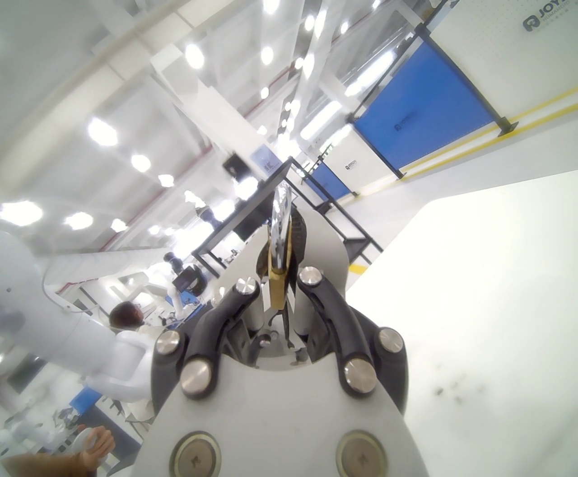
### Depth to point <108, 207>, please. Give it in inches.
Point <108, 207> sits about 186.2 in away.

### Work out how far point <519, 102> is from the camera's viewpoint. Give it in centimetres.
Maybe 160.2 cm.

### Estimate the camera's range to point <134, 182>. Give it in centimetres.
That's 479.8 cm.

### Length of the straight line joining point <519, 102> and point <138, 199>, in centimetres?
Looks like 671.8 cm.

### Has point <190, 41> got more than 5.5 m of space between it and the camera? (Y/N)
N.

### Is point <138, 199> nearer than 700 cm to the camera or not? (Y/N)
Y.

